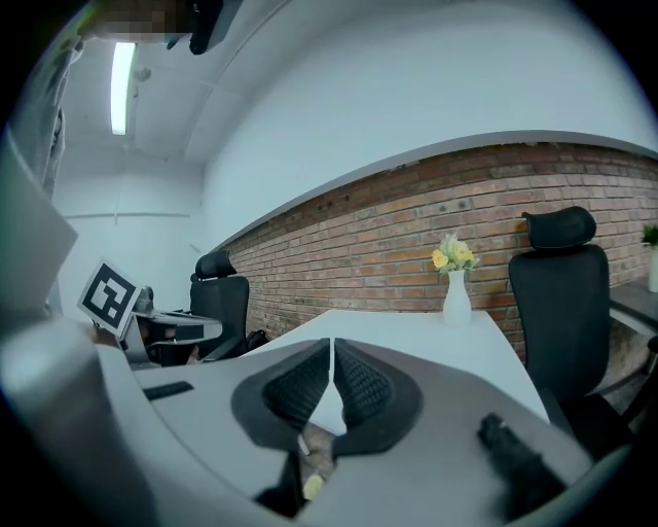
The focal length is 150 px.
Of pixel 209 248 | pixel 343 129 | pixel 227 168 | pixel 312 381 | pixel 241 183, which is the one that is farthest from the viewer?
pixel 209 248

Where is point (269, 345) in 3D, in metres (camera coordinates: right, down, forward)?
(-0.243, 0.326, 0.551)

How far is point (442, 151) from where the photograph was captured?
0.48 meters

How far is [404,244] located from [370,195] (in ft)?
1.00

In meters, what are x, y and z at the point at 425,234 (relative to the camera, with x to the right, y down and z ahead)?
(0.418, -0.129, 0.626)

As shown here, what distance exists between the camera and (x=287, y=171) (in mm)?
896

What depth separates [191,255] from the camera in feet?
7.07

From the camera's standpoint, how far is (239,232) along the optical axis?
1.36 meters

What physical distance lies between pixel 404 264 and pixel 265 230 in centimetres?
114.5

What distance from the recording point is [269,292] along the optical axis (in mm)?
1342

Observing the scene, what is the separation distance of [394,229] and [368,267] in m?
0.23

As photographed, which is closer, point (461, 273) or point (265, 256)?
point (461, 273)

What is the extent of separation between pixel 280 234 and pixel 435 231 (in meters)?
1.05

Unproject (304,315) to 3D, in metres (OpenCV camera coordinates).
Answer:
(-0.194, 0.384, 1.097)

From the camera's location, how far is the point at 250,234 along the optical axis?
4.820 ft

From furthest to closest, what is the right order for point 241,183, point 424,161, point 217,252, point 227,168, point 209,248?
point 209,248 > point 227,168 > point 241,183 > point 217,252 > point 424,161

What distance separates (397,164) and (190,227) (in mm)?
3197

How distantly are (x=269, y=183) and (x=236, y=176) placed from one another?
0.71 meters

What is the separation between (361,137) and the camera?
23.72 inches

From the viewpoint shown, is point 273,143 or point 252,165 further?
point 252,165

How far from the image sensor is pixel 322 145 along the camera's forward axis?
28.62 inches

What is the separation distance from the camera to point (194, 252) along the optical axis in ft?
7.21

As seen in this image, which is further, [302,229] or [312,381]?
[302,229]
